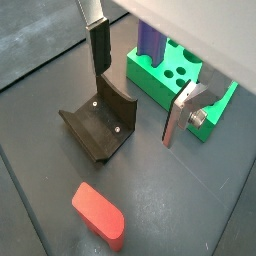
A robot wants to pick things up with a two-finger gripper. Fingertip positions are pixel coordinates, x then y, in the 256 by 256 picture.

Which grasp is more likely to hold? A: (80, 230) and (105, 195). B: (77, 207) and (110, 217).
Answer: A

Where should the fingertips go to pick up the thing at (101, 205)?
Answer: [[89, 241], [111, 197]]

